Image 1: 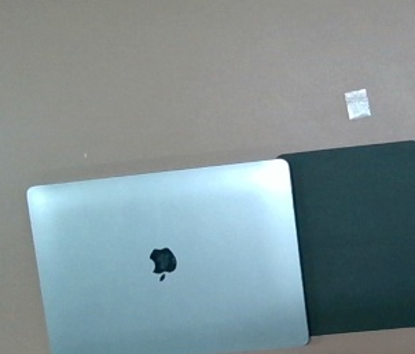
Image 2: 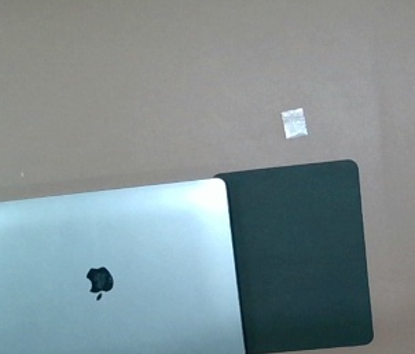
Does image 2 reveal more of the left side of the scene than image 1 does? No.
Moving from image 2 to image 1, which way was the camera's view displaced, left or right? Left.
